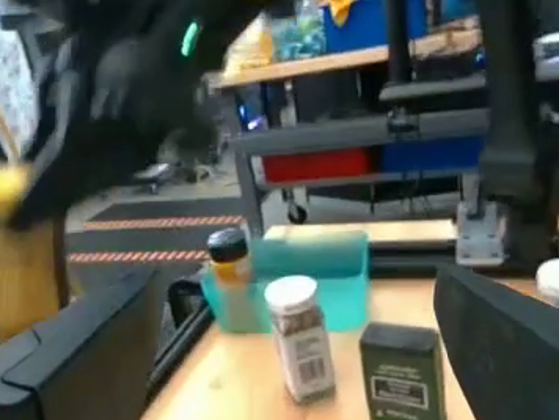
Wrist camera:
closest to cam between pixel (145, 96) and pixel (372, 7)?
pixel (145, 96)
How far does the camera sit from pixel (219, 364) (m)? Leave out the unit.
0.539
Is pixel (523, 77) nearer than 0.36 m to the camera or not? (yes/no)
no
